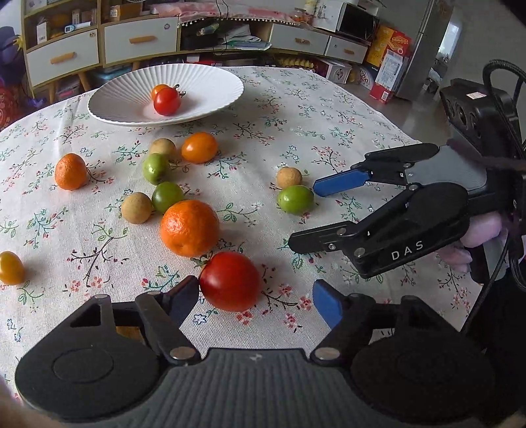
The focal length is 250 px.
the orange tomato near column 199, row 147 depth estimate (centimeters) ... 22.8
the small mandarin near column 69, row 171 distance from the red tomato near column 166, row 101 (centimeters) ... 14.7
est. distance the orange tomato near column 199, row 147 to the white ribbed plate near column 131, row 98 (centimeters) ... 16.9
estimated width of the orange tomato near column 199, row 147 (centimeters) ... 3.9
